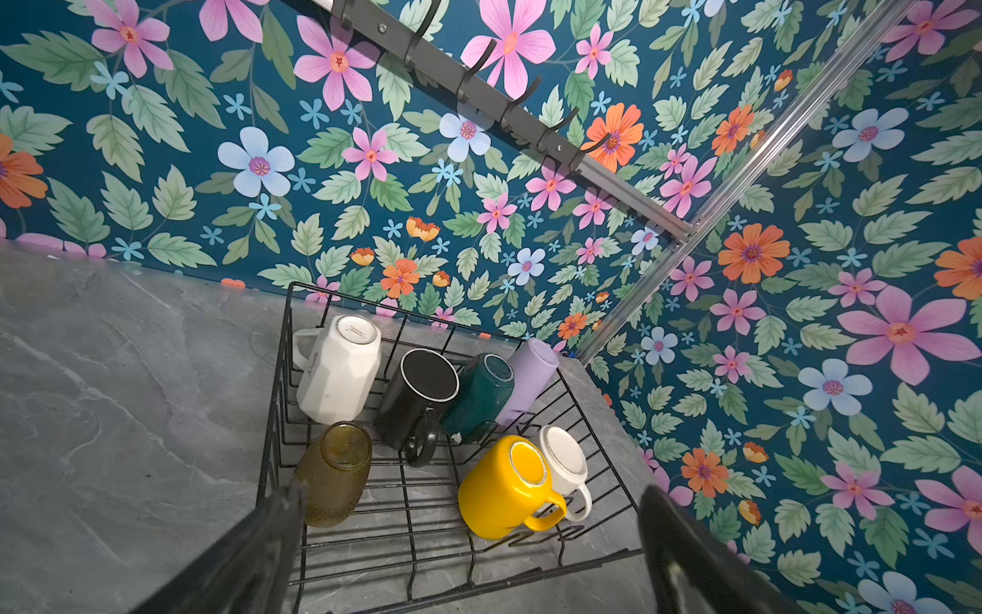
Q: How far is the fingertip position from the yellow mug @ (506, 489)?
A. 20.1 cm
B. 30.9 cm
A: B.
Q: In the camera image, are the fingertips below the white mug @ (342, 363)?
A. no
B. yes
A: B.
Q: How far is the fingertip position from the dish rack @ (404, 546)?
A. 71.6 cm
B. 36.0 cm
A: B.
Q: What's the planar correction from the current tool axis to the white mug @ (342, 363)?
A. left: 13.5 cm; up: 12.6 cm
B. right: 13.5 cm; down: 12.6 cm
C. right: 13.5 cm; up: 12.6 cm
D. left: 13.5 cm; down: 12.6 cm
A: D.
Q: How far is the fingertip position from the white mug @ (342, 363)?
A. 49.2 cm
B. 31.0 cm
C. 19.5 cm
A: B.
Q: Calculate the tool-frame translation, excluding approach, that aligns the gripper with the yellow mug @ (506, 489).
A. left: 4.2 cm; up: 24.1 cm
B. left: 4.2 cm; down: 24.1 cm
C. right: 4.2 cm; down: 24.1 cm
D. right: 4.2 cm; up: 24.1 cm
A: C.
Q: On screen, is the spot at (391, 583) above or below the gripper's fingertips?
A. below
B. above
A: A.
